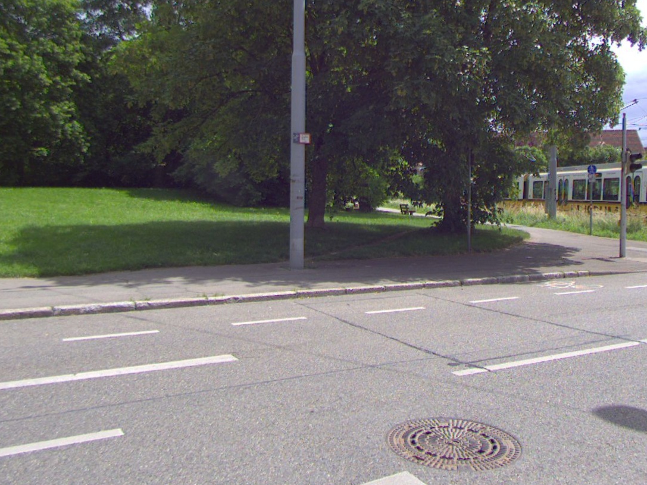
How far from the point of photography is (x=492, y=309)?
332 inches

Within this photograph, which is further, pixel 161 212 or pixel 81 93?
pixel 81 93

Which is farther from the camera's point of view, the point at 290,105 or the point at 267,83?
the point at 267,83

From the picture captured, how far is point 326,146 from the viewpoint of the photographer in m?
14.3

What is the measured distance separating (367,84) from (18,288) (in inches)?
476

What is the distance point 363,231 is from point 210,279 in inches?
353

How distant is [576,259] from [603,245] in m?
4.74

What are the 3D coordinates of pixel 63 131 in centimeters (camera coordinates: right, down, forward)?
(-1538, -632, 3483)

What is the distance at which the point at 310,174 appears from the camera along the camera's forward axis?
758 inches

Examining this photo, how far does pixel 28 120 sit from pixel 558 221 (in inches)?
1146

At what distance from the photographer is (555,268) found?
12.8m

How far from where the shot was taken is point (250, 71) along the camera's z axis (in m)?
14.7

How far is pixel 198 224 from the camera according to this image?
60.2ft

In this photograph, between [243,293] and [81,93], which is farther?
[81,93]

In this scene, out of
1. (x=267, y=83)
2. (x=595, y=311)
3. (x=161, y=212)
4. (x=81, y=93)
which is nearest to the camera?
(x=595, y=311)

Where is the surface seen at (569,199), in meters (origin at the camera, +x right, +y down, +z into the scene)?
(15.28, -2.55, 35.90)

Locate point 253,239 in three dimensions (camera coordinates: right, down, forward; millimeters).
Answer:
(-1838, -87, 15467)

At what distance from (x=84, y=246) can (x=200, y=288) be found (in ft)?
18.4

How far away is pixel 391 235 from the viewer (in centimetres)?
1814

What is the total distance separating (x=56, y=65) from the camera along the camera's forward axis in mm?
40355

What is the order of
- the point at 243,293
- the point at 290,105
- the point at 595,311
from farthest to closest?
the point at 290,105 > the point at 243,293 > the point at 595,311

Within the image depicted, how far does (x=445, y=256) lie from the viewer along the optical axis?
14206 mm

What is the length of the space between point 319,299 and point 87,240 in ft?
24.8
